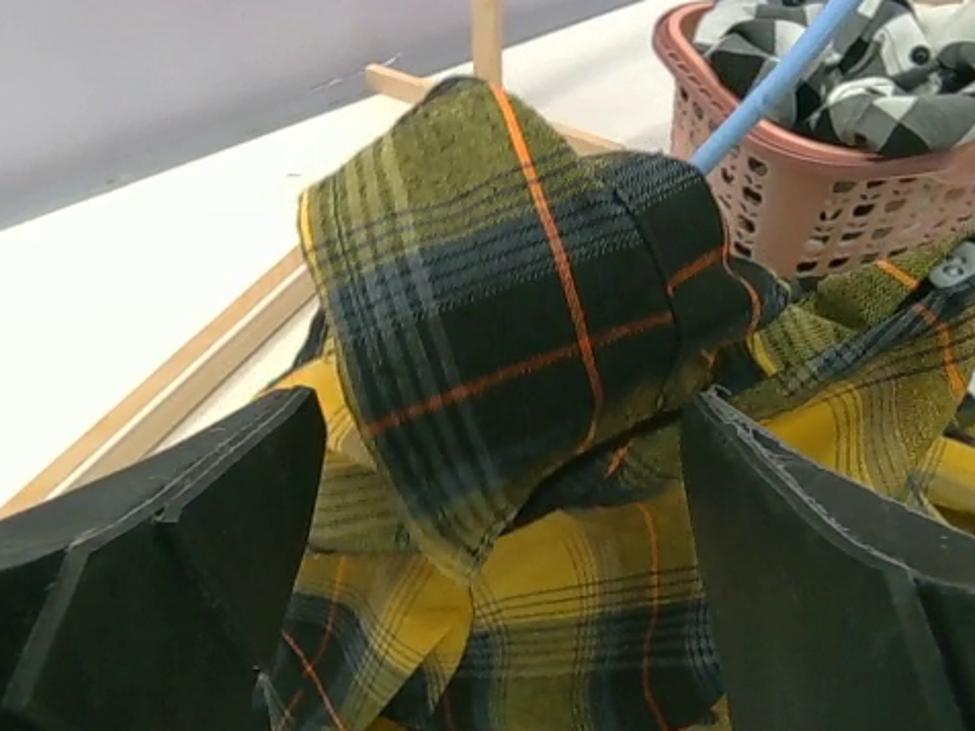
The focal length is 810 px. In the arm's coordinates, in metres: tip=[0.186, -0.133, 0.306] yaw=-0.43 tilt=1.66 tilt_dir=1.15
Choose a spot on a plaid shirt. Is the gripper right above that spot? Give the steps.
Plaid shirt: at (506, 428)
Where the gripper would land: (498, 401)
Offset right in the image ≈ 0.002 m
Offset up in the image ≈ -0.016 m
Image right, in the arm's axes = (cos(yaw), sin(yaw)) = (cos(-0.43), sin(-0.43)) = (0.909, -0.417)
Image up, in the arm's axes = (-sin(yaw), cos(yaw)) = (0.417, 0.909)
Move = offset right * image right + offset up * image up = 0.002 * (0.909, -0.417) + (-0.016) * (0.417, 0.909) = (-0.005, -0.015) m
Goal = tip + move = (0.186, -0.133) + (-0.005, -0.015) = (0.181, -0.148) m
Distance to move = sqrt((-0.005)^2 + (-0.015)^2) = 0.016 m
Lined up (within 0.02 m)? 0.016 < 0.02, so yes
